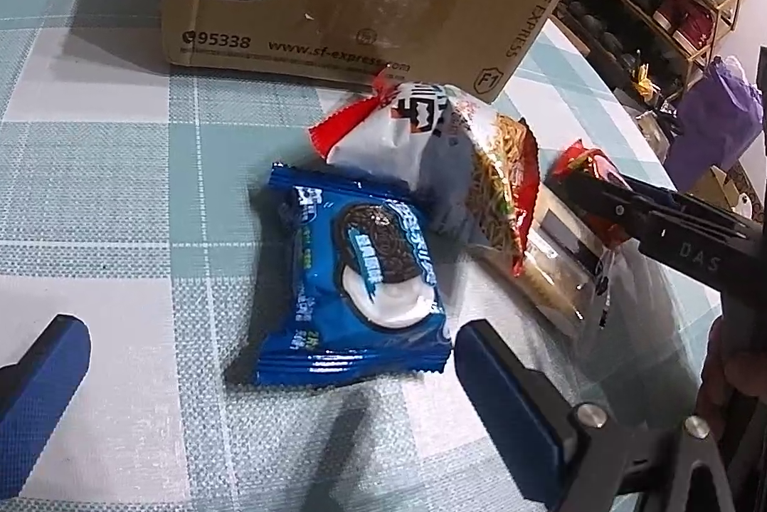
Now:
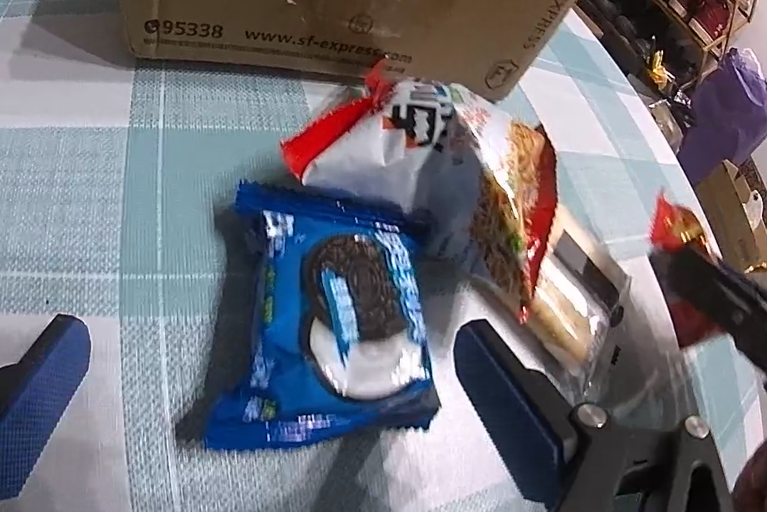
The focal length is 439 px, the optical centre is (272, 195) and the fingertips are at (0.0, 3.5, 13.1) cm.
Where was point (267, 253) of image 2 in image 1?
[300, 219]
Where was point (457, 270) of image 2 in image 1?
[457, 241]
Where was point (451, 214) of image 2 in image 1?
[450, 190]
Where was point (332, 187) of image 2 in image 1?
[351, 166]
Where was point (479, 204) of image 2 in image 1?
[473, 177]
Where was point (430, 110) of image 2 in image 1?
[429, 101]
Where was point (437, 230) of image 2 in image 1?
[438, 205]
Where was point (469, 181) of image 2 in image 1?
[464, 160]
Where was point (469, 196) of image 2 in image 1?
[464, 173]
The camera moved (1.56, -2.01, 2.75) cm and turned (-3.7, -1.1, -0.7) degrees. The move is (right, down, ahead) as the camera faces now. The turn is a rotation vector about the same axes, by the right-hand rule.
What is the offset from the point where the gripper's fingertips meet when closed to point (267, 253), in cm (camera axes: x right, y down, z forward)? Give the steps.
Same point in image 1: (300, 219)
Lens distortion: small
Without the rotation = (300, 219) rotated by (3.7, 1.1, 0.7) degrees = (308, 191)
Disparity in y = 191 − 253 = -62 px
Pixels from centre = 191 − 195 = -4 px
Depth = (focal length × move down − pixels from centre × move ahead) / disparity = (439 × (-2.01) − (-4) × 2.75) / (-62) = (-882.39 − (-11)) / (-62) = -871.39 / (-62) = 14.1 cm
Right of the camera = (x − centre x) × depth / focal length = (267 − 272) × 14.1 / 439 = -0.2 cm
Down from the camera = (y − centre y) × depth / focal length = (253 − 195) × 14.1 / 439 = 1.9 cm
Offset = (right, down, depth) − fingertips = (-0.2, 1.9, 14.1) − (0.0, 3.5, 13.1) = (-0.2, -1.6, 1.0) cm
Between the fingers? maybe
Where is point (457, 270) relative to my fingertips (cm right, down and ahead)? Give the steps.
Same point in image 1: (457, 241)
Lens distortion: small
Without the rotation = (457, 241) rotated by (3.7, 1.1, 0.7) degrees = (466, 215)
Disparity in y = 215 − 270 = -55 px
Pixels from centre = 215 − 195 = 20 px
Depth = (focal length × move down − pixels from centre × move ahead) / disparity = (439 × (-2.01) − 20 × 2.75) / (-55) = (-882.39 − 55) / (-55) = -937.39 / (-55) = 17.0 cm
Right of the camera ≈ 7.8 cm
Down from the camera ≈ 3.1 cm
Offset = (right, down, depth) − fingertips = (7.8, 3.1, 17.0) − (0.0, 3.5, 13.1) = (7.8, -0.4, 3.9) cm
Between the fingers? no
